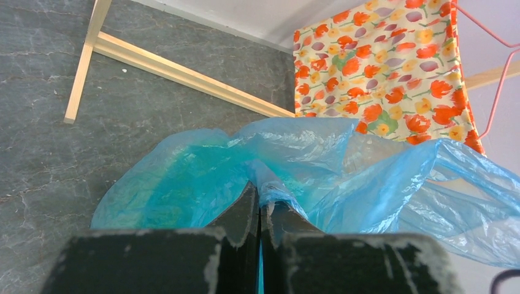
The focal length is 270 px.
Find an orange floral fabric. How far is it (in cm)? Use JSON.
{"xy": [378, 58], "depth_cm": 56.2}
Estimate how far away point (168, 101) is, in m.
0.503
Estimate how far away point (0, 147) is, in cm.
33.2
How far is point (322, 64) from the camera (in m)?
0.655
